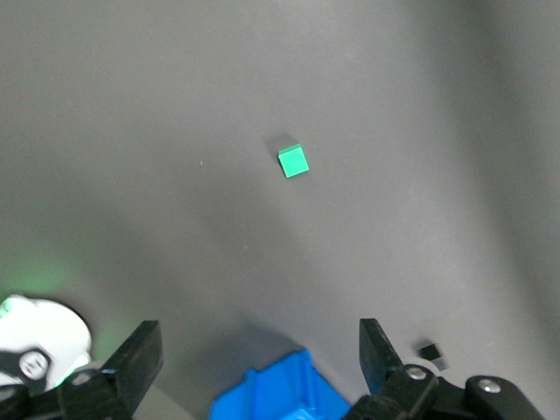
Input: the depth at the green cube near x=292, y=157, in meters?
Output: I'd say 0.516 m.
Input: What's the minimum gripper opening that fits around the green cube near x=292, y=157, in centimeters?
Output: Approximately 3.7 cm.
